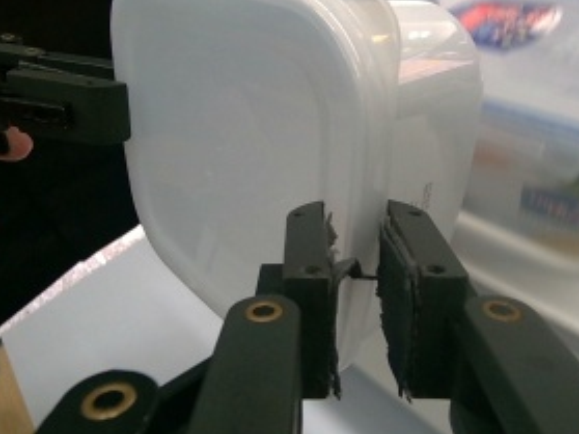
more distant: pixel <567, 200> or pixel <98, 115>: pixel <98, 115>
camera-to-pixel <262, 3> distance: 4.2 inches
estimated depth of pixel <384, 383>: 14.2 inches
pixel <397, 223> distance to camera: 3.7 inches
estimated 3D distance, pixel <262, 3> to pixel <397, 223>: 2.4 inches
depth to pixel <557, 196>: 6.3 inches
